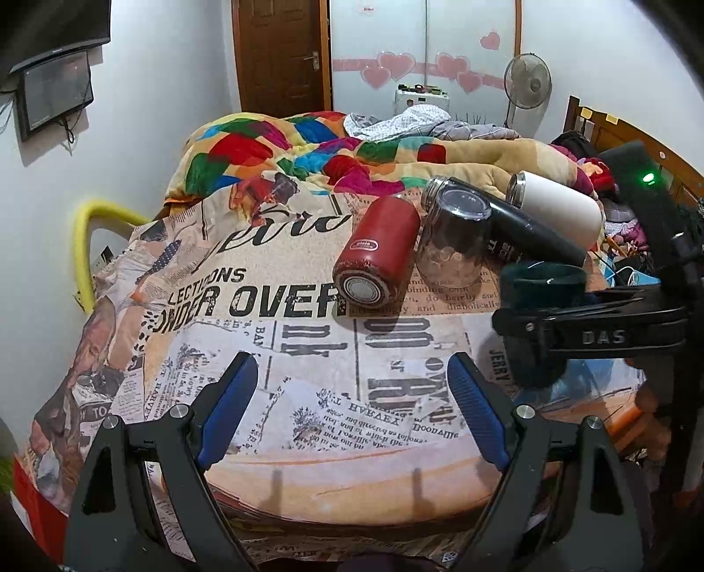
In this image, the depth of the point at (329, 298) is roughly 0.26 m.
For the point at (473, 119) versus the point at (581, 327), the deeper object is the point at (473, 119).
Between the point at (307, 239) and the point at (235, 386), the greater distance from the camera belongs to the point at (307, 239).
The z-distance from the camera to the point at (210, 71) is 1.56 m.
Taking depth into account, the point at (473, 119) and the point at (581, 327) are 2.31 m apart.
